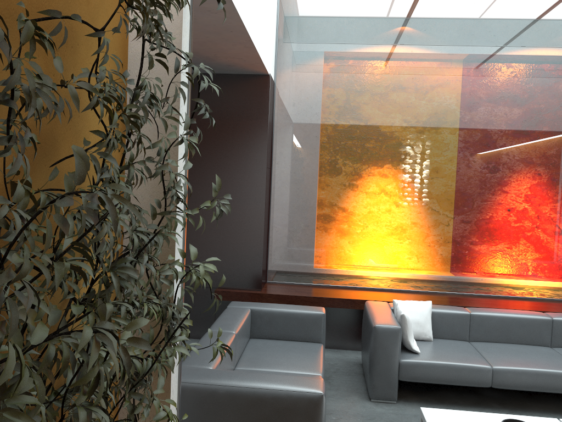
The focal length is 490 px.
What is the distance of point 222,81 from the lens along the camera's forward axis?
17.7 ft

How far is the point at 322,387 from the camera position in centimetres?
278

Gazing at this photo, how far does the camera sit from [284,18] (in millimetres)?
5769

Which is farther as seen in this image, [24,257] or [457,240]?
[457,240]

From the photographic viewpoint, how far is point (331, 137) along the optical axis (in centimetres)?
578

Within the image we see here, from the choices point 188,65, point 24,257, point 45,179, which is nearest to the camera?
point 24,257

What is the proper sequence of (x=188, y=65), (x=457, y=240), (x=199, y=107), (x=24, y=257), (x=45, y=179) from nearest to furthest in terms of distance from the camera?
(x=24, y=257)
(x=45, y=179)
(x=188, y=65)
(x=199, y=107)
(x=457, y=240)

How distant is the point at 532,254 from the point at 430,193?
135 cm

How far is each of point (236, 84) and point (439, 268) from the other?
3168 millimetres

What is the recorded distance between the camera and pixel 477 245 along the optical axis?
569 cm

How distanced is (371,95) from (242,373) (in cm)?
389

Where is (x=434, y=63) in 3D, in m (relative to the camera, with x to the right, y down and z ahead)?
(1.78, -1.71, 5.63)

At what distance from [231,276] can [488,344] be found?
8.91 feet

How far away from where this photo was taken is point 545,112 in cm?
555

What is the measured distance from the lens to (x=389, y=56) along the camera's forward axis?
5677 millimetres

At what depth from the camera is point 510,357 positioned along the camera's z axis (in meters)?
4.22

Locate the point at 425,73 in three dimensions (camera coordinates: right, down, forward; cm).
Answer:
(167, -159, 565)

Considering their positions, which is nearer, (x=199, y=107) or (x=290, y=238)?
(x=199, y=107)

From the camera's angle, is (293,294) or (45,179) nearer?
(45,179)

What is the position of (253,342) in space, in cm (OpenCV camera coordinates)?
(-24, 117, 433)

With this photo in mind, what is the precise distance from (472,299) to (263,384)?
3.56 meters

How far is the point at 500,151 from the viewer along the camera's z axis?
561 cm

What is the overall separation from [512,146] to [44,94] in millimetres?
5588
